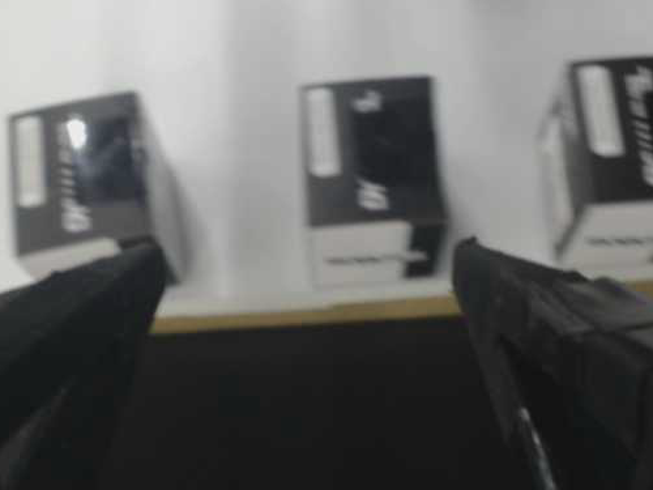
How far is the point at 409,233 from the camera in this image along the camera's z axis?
29.4 centimetres

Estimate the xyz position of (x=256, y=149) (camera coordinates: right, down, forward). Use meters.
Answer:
(-0.030, -0.041, 0.362)

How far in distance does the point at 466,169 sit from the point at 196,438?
15.5 centimetres

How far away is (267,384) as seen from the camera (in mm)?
336

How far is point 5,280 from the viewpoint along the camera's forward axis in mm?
345

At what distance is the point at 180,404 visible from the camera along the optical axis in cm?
33.3

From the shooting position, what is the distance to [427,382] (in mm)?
334

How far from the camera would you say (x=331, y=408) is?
13.05 inches

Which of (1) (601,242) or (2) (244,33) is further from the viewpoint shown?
(2) (244,33)

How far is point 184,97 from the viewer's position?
372mm

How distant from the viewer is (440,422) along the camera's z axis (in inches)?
12.92

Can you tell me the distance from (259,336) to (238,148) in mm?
82

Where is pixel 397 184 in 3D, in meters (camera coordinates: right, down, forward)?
(0.025, -0.021, 0.293)

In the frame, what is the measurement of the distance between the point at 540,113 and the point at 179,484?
212 millimetres

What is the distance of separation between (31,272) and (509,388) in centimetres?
21.0

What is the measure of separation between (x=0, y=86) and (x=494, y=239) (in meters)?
0.23

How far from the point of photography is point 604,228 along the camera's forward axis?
30.2 centimetres

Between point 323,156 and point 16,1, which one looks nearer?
point 323,156

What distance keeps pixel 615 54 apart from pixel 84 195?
0.762ft

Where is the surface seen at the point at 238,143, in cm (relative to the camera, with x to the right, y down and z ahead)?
(-3.8, -4.4, 36.3)
